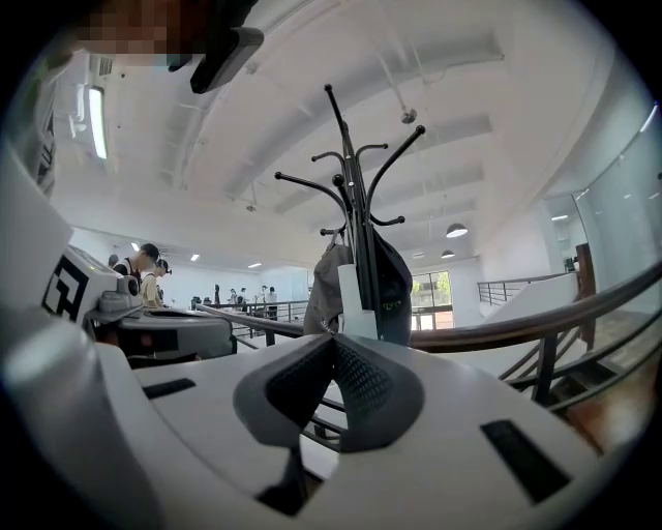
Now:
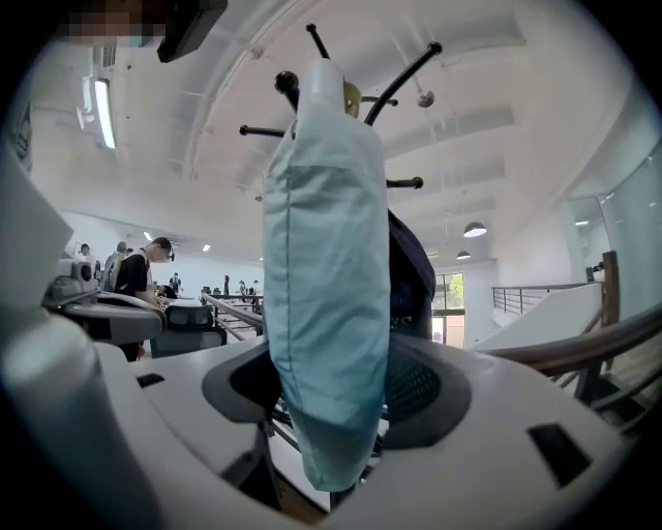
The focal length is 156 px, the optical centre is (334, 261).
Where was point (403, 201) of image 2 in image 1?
[389, 205]
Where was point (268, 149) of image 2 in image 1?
[258, 160]
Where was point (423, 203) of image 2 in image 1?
[407, 207]
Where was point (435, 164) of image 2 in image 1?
[418, 171]
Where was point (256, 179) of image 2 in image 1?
[245, 189]
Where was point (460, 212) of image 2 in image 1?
[442, 214]
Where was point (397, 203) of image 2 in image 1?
[383, 208]
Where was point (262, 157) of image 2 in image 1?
[252, 168]
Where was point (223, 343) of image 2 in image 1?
[234, 350]
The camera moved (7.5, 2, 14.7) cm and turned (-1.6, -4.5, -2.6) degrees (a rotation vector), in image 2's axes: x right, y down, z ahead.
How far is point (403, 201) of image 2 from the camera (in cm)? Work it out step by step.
In image 1: (389, 205)
Lens distortion: too large to triangulate
Depth ≈ 386.8 cm
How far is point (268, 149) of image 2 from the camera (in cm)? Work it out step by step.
In image 1: (258, 160)
Lens distortion: too large to triangulate
Depth ≈ 243.1 cm
